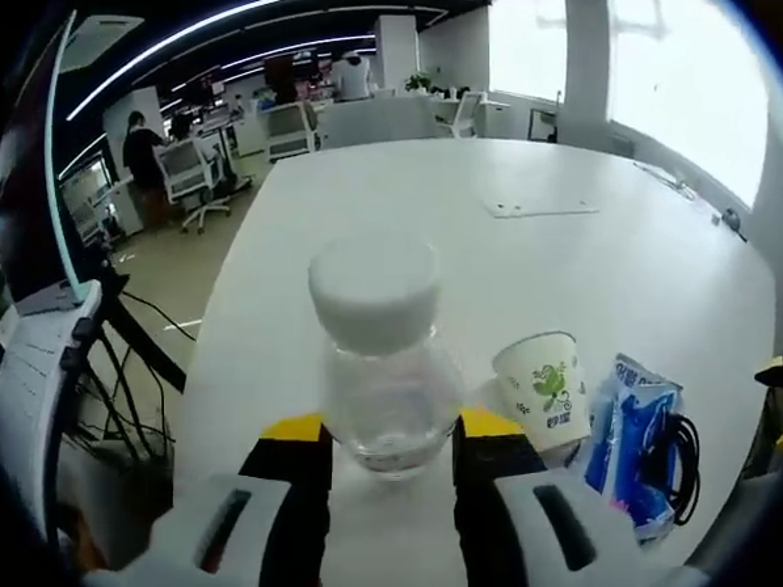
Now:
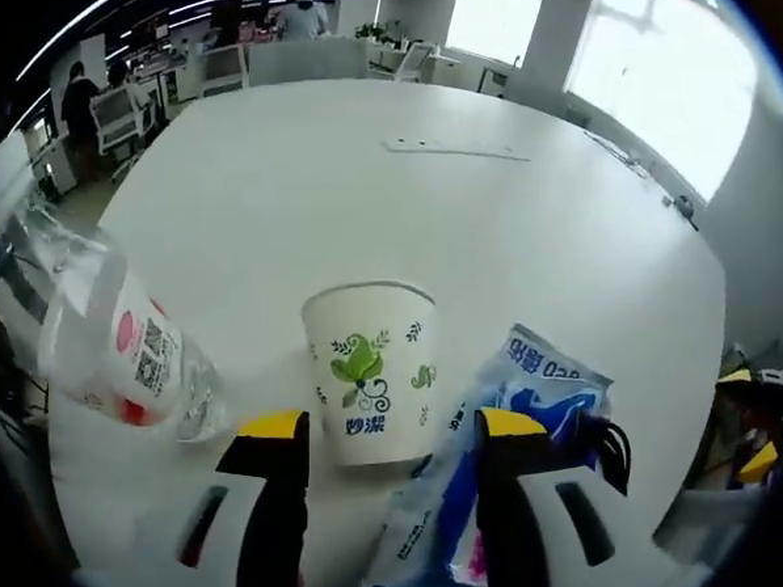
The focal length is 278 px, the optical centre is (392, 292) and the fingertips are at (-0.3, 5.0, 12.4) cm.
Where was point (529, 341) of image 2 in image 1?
[627, 364]
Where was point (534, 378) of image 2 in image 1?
[633, 388]
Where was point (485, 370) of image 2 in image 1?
[604, 386]
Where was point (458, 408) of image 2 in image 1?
[590, 412]
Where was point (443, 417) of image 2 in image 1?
[588, 416]
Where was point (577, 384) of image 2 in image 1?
[661, 388]
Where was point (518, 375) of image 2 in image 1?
[623, 388]
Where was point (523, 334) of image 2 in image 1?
[623, 360]
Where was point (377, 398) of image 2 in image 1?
[564, 402]
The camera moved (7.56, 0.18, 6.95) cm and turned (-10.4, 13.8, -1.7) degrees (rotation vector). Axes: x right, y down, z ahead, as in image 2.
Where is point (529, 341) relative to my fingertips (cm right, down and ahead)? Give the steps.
In image 1: (627, 364)
Lens distortion: too large to triangulate
Estimated depth ≈ 17.2 cm
Right of the camera ≈ 9.4 cm
Down from the camera ≈ 3.3 cm
Offset = (right, down, depth) − fingertips = (9.4, 3.3, 17.2) − (-0.3, 5.0, 12.4) = (9.7, -1.7, 4.8) cm
Between the fingers? no
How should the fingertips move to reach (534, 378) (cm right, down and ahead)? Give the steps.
In image 1: (633, 388)
Lens distortion: too large to triangulate
Estimated depth ≈ 14.6 cm
Right of the camera ≈ 8.6 cm
Down from the camera ≈ 5.1 cm
Offset = (right, down, depth) − fingertips = (8.6, 5.1, 14.6) − (-0.3, 5.0, 12.4) = (8.9, 0.1, 2.2) cm
Between the fingers? no
